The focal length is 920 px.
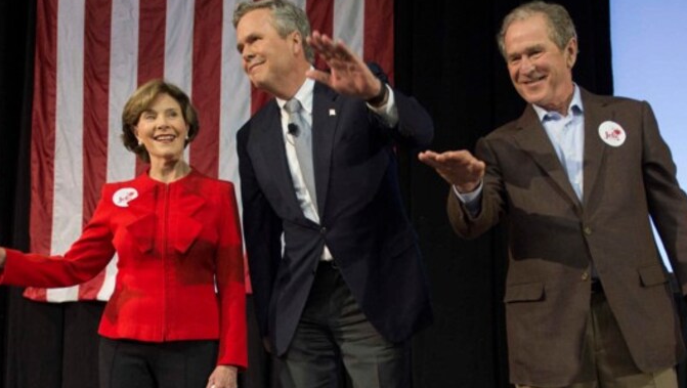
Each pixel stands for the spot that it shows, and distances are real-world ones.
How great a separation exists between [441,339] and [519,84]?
1.94 m

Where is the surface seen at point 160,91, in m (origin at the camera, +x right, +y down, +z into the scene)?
(-0.55, -0.31, 2.75)

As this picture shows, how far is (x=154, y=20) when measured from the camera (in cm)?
434

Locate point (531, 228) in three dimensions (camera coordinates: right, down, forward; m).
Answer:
(0.44, 0.08, 2.16)

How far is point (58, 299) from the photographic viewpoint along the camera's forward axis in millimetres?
4218

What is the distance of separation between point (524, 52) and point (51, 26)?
2.85 metres

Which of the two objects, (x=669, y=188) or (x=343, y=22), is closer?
(x=669, y=188)

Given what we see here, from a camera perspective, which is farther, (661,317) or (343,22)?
(343,22)

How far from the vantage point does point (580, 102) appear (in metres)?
2.27

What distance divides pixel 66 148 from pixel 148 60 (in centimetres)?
57

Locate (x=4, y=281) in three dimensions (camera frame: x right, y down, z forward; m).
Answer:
(-0.94, 0.24, 2.53)

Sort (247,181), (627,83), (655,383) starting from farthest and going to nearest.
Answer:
(627,83)
(247,181)
(655,383)

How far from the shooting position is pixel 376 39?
414 centimetres

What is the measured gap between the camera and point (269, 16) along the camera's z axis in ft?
8.03

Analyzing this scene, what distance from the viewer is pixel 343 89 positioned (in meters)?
2.00

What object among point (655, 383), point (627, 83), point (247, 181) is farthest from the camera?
point (627, 83)

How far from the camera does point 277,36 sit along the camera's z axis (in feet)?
8.00

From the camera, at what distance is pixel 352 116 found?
227cm

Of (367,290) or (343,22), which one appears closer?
(367,290)

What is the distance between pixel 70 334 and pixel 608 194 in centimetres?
295

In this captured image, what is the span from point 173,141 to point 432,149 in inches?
65.6

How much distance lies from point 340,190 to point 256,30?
52 cm

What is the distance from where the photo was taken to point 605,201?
2.12 meters
